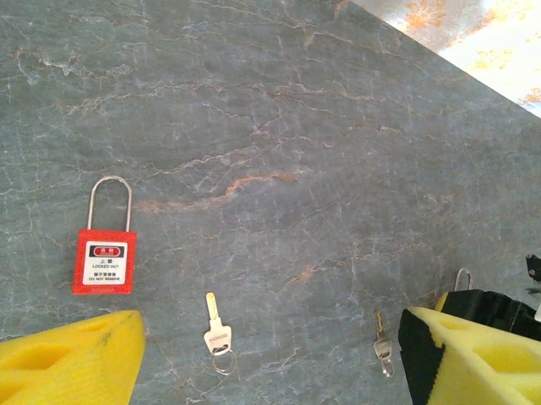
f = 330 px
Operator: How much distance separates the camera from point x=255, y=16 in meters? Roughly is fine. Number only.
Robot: 0.35
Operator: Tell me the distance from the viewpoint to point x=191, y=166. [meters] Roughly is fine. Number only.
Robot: 0.29
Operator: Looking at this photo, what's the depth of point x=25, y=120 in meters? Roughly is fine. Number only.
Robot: 0.24
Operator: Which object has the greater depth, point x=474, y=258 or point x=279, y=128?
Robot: point x=474, y=258
